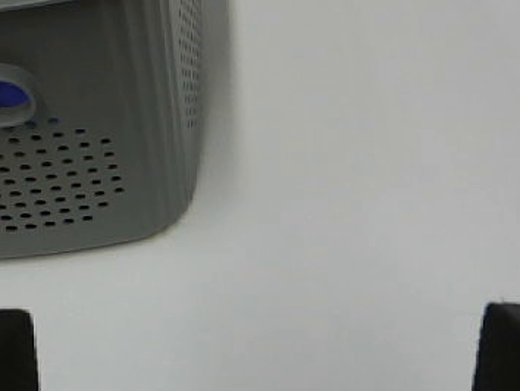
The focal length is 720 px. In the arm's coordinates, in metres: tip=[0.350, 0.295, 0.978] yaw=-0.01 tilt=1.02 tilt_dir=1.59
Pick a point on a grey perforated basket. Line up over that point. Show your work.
Grey perforated basket: pixel (85, 166)
Where the gripper would land: below the image
Offset right in the image ≈ -0.087 m
Offset up in the image ≈ 0.177 m
Image right, in the arm's axes = (cos(yaw), sin(yaw)) = (cos(-0.01), sin(-0.01)) = (1.000, -0.010)
Image up, in the arm's axes = (-sin(yaw), cos(yaw)) = (0.010, 1.000)
Move = offset right · image right + offset up · image up = -0.087 · (1.000, -0.010) + 0.177 · (0.010, 1.000) = (-0.085, 0.178) m
Goal = tip + move = (0.350, 0.295) + (-0.085, 0.178) = (0.265, 0.473) m
Length of the move = √((-0.085)² + 0.178²) = 0.197 m
Lined up already (within 0.02 m)? 0.197 ≥ 0.02, so no
